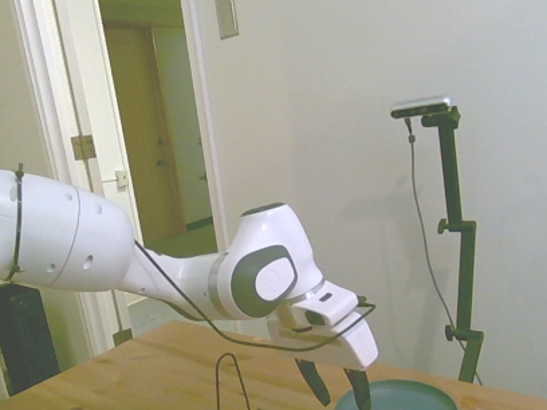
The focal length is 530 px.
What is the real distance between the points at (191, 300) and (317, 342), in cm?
19.7
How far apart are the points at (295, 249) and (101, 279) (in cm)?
28.6
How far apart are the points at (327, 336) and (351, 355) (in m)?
0.046
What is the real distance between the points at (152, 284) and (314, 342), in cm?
25.6
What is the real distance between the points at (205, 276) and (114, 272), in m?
0.177
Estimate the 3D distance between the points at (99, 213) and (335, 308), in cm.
34.3
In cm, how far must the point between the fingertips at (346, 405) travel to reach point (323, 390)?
4.5
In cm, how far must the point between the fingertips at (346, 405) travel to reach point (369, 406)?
5.0
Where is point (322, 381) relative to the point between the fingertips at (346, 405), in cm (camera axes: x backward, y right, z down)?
-2.5, -3.5, -3.2
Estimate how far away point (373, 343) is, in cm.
72.8
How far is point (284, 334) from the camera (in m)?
0.840
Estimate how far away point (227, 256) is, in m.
0.690
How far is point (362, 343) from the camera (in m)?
0.717
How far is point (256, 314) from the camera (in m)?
0.672
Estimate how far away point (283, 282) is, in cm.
68.5
